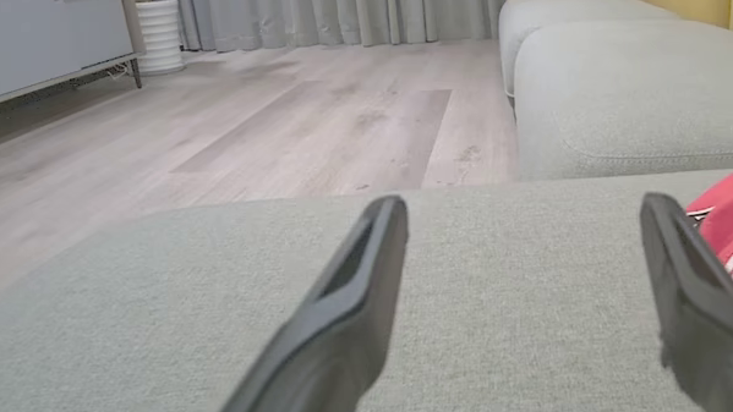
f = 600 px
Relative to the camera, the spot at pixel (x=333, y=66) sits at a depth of 321.4 centimeters.
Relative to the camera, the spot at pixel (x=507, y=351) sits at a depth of 29.1 centimeters.
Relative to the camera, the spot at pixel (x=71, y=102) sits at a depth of 289.1 centimeters.
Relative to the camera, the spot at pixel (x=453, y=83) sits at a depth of 259.1 centimeters.
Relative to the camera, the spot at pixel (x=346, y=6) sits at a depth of 379.8 centimeters.
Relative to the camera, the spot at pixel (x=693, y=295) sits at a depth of 7.4 centimeters.
